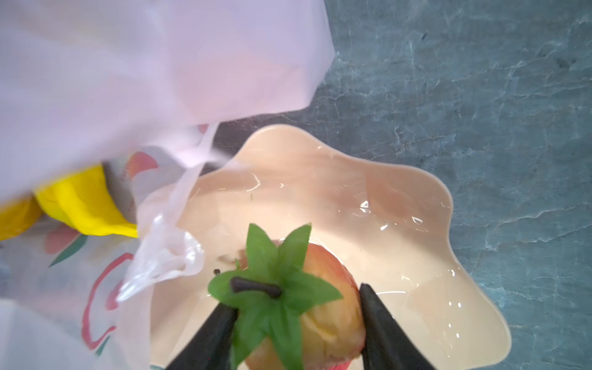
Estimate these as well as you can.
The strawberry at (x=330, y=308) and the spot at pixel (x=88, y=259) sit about 0.236m from each other.
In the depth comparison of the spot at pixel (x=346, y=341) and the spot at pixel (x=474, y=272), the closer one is the spot at pixel (x=346, y=341).
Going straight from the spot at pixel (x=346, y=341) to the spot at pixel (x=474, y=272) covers 0.186m.
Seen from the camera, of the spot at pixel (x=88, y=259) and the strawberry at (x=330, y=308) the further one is the spot at pixel (x=88, y=259).
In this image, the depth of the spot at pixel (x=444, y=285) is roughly 0.143m.
